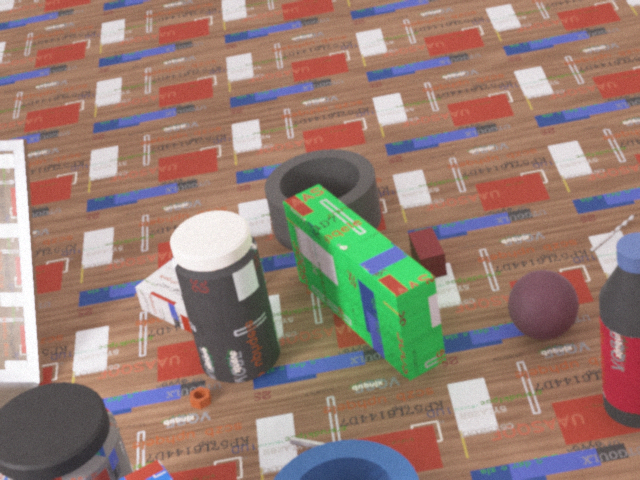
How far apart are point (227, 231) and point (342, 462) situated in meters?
0.20

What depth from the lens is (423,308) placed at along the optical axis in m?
1.04

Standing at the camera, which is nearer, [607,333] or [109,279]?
[607,333]

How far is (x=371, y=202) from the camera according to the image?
122.4cm

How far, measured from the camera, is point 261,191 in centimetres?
132.6

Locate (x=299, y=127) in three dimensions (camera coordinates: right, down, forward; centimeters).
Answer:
(-2.2, -12.0, 141.3)

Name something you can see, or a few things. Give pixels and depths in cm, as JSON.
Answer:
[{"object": "block", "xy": [428, 251], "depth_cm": 116.4}, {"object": "ball", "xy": [543, 305], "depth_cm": 104.8}]

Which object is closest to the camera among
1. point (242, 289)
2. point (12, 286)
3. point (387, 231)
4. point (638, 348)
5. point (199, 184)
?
point (638, 348)

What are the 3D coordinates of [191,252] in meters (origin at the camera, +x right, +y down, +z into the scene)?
(-0.100, 0.010, 1.028)

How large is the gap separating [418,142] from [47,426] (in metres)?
0.60

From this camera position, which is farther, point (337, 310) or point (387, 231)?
point (387, 231)

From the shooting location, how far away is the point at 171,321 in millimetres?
1175

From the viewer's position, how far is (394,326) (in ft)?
3.43

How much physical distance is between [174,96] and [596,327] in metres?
0.62

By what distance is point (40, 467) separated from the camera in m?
0.84

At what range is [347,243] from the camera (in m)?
1.08

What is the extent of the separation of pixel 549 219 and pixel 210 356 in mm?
346

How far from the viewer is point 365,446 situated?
98.6cm
